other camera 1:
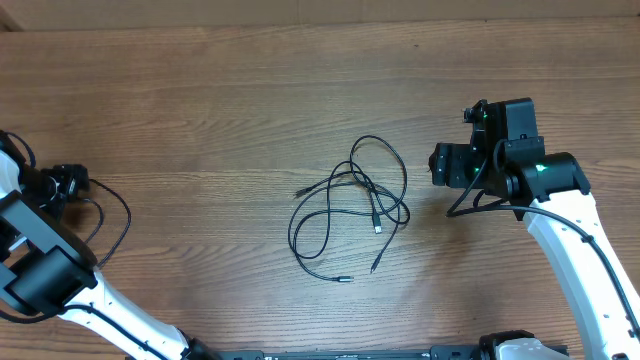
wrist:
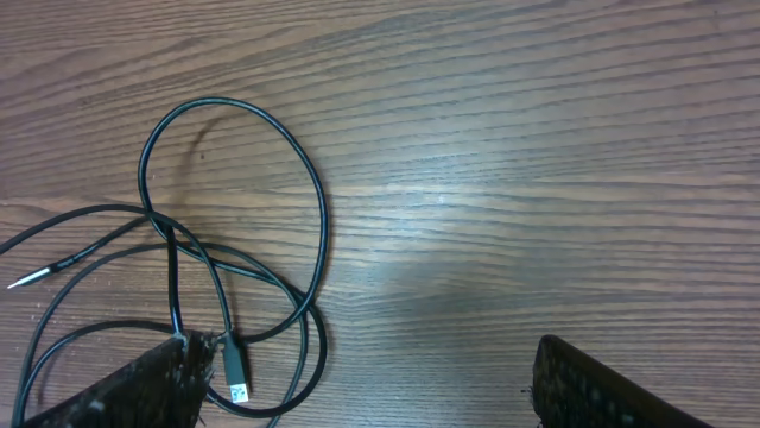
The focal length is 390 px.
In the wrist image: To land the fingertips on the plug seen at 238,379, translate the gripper 0.096 m to the left, 0.143 m down and 0.119 m forward.
